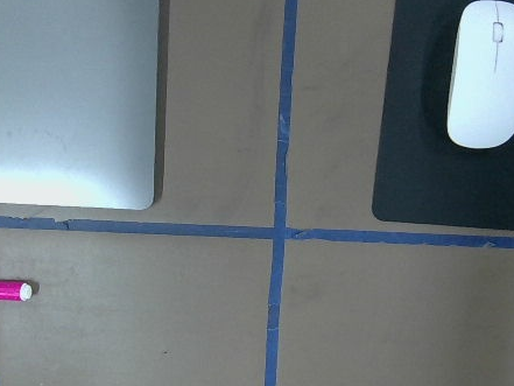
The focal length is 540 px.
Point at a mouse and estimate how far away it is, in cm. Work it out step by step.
Location: (491, 67)
Opposite edges: (481, 148), (499, 1)
Size in the image = √((499 − 481)² + (148 − 1)²) = 148 px
True size ≈ 11.2 cm
Depth = focal length × true size / size in the image = 540 × 11.2 / 148 = 40.9 cm
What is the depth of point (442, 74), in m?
0.44
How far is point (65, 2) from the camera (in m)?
0.42
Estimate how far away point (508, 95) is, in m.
0.42
